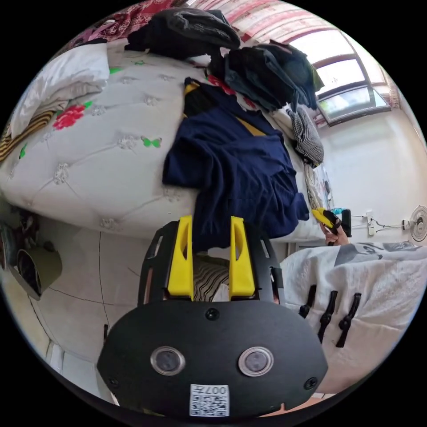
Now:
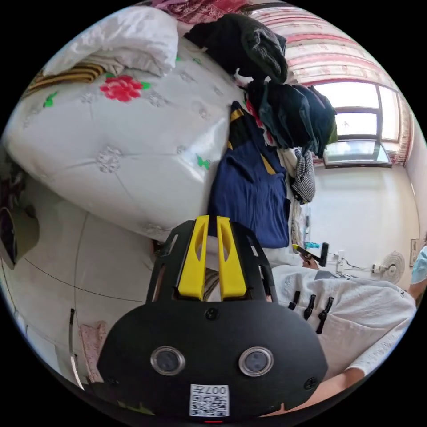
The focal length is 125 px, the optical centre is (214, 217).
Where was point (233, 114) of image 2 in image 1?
[186, 89]
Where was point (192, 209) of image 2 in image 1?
[143, 192]
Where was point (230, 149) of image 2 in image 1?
[186, 119]
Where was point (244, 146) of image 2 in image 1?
[209, 114]
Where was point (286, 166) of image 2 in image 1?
[282, 128]
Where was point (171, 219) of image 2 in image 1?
[119, 208]
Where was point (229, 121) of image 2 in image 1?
[183, 96]
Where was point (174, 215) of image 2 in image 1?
[123, 203]
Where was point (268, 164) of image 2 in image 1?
[253, 128]
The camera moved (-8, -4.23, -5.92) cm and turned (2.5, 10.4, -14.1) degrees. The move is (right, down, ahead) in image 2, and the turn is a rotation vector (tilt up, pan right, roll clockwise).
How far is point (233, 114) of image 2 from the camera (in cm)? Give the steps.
In image 1: (186, 89)
Lens distortion: too large to triangulate
Depth ≈ 26.9 cm
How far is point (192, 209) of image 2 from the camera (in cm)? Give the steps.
In image 1: (143, 192)
Lens distortion: too large to triangulate
Depth ≈ 19.7 cm
